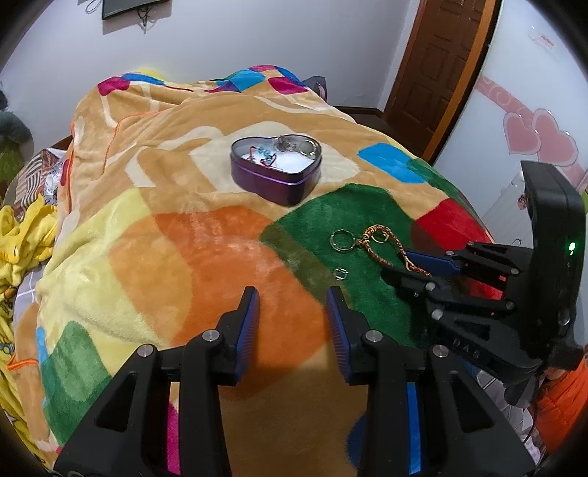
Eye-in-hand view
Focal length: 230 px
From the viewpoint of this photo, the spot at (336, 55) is 1.292 m away.
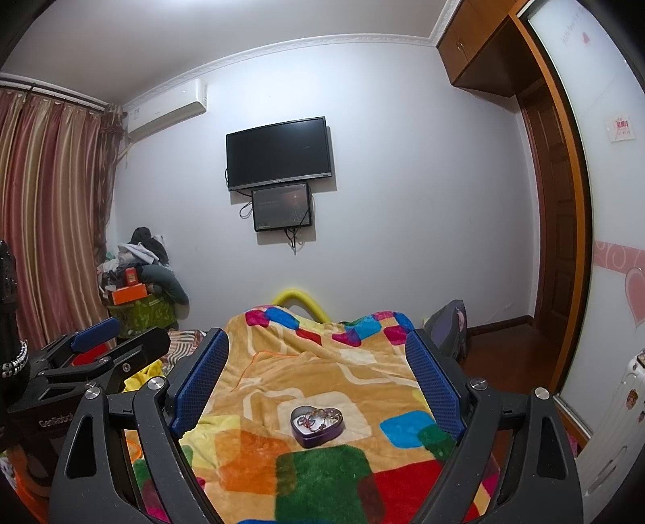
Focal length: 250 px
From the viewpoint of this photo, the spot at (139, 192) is 1.758 m away.
